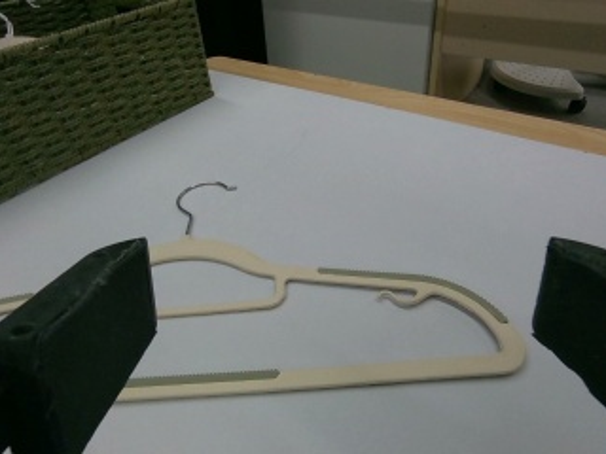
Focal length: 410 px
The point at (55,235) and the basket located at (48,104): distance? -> Approximately 13.6 cm.
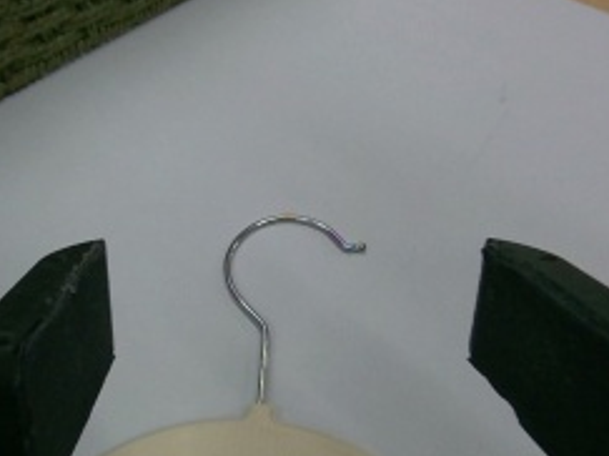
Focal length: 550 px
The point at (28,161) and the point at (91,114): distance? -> Approximately 3.8 cm.
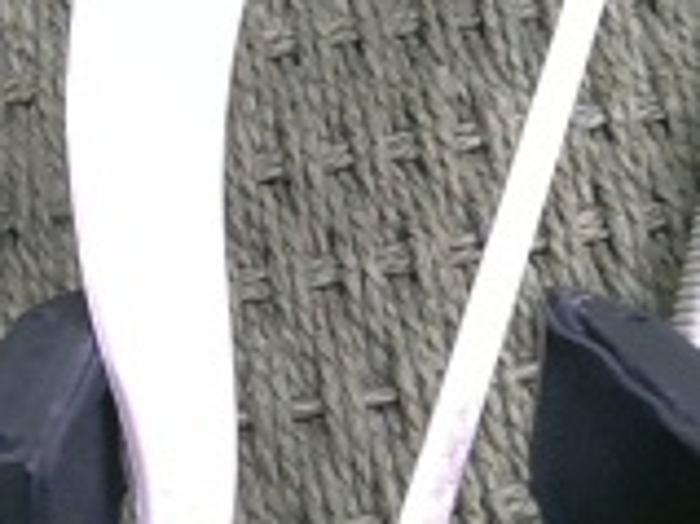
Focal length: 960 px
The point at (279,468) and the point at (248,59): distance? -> Approximately 8.2 cm.
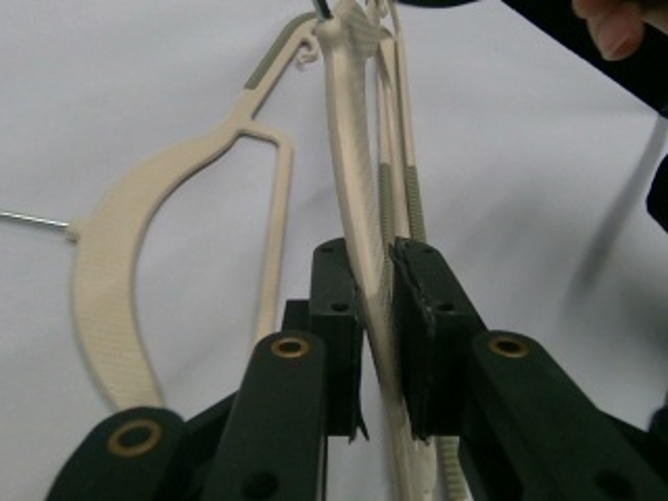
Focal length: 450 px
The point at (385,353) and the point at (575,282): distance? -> Approximately 18.0 cm.
